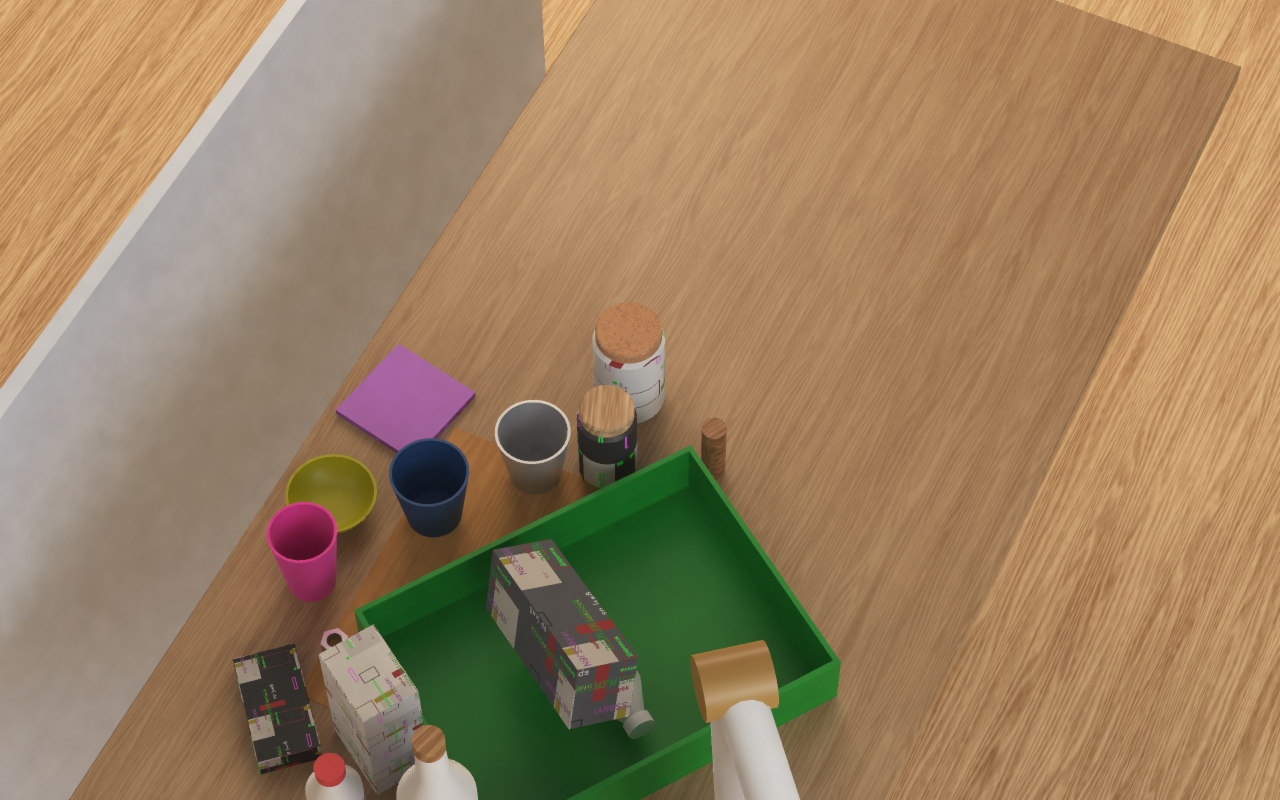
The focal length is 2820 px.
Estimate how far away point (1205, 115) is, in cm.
333.0
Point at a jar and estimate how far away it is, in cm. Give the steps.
Pixel: (606, 436)
Edge pixels: (578, 438), (636, 437)
Size in the image = sqrt((636 - 578)**2 + (438 - 437)**2) = 58 px
True size ~ 6.1 cm
Distance = focal length * true size / size in the image = 2820 * 6.1 / 58 = 296.6 cm
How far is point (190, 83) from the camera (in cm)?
427.4
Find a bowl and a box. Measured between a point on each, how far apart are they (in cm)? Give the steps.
Bowl: pixel (335, 488), depth ~ 305.0 cm
Box: pixel (277, 708), depth ~ 288.0 cm
Gap across the image ~ 22.3 cm
Depth gap = 305.0 - 288.0 = 17.0 cm
Total distance = sqrt(gap across the image**2 + depth gap**2) = sqrt(22.3**2 + 17.0**2) = 28.0 cm
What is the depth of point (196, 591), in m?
3.570
